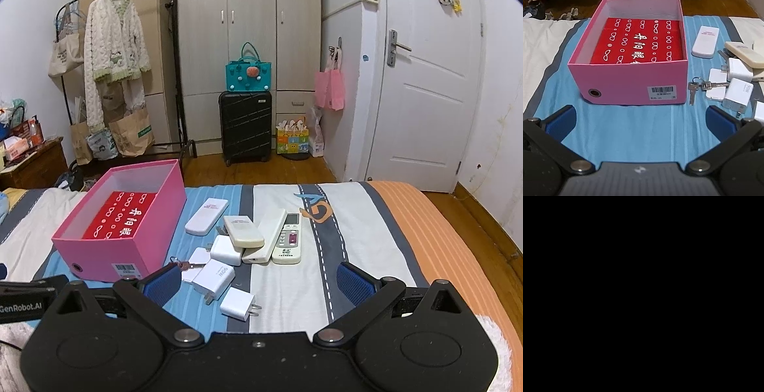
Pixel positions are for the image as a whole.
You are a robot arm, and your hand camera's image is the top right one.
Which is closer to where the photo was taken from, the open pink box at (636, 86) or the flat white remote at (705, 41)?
open pink box
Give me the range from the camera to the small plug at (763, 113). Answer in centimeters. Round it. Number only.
32
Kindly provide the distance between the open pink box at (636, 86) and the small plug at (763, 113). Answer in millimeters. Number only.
237
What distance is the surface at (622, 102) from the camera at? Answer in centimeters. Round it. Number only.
39
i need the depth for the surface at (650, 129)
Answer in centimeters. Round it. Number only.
36
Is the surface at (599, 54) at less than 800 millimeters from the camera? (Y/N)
Y
